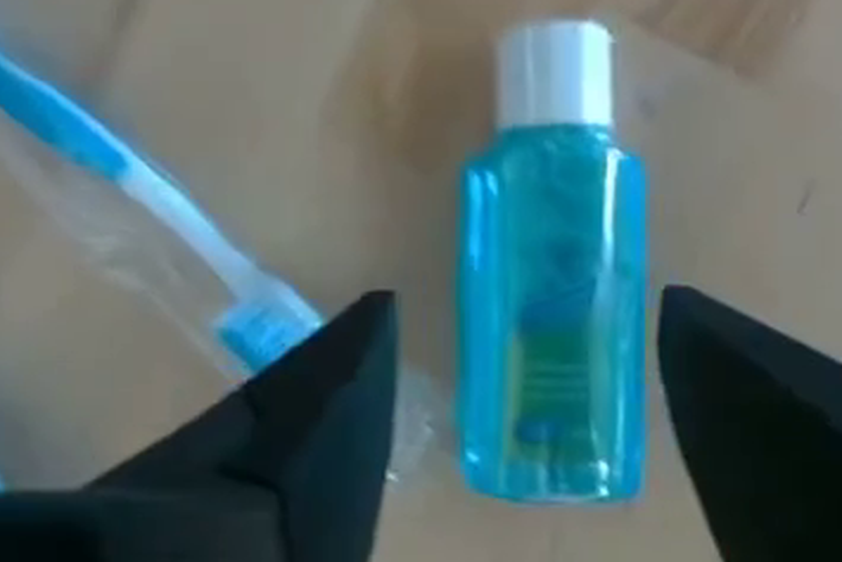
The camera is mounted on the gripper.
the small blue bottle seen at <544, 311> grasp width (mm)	34
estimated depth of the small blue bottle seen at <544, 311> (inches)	5.1
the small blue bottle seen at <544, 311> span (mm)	83
